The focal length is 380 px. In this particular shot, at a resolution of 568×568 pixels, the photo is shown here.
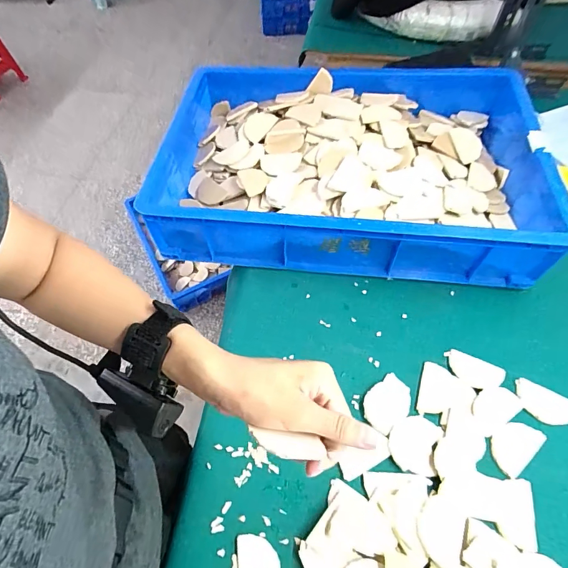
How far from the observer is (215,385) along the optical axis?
25.7 centimetres

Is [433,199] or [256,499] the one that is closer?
[256,499]

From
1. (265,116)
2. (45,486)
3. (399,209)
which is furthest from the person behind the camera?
(265,116)

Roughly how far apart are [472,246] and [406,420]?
250mm

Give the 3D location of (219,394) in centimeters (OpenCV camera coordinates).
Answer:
(-4.5, 7.7, 25.7)

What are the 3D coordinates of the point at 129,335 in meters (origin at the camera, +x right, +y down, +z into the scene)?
(-0.117, 0.039, 0.279)

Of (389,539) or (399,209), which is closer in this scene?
(389,539)

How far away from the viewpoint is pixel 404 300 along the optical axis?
591 mm

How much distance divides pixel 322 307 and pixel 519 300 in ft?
0.941

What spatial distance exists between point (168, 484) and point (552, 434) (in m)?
0.468

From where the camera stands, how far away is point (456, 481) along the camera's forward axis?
0.435m

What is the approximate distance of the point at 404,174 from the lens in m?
0.609

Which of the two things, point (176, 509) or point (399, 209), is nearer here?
point (176, 509)

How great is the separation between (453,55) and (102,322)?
119.0 centimetres

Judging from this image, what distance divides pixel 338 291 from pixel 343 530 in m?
0.319

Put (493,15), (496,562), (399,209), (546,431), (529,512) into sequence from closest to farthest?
(496,562) → (529,512) → (546,431) → (399,209) → (493,15)

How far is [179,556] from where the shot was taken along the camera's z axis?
394 millimetres

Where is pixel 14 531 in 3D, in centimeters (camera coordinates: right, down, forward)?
(-11.8, 10.9, 15.6)

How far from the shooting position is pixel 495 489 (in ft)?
1.421

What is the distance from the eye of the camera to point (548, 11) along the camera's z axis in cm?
122.3

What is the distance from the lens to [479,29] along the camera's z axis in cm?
103.1

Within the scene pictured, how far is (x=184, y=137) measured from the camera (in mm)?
685

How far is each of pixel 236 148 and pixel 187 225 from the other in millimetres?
226
